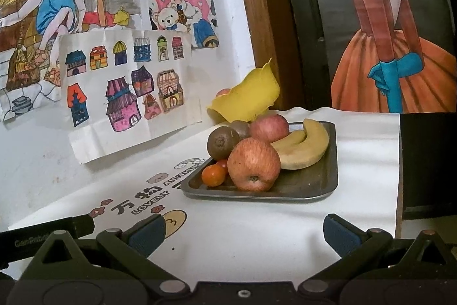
Q1. Would pulling the metal tray seen at (311, 183) to the left bring it closer to the centre of the photo?
A1. Yes

Q2. Sweeping sideways from the photo's centre, which direction gets you to the metal tray seen at (311, 183) before you hit the edge, right or left?
A2. Right

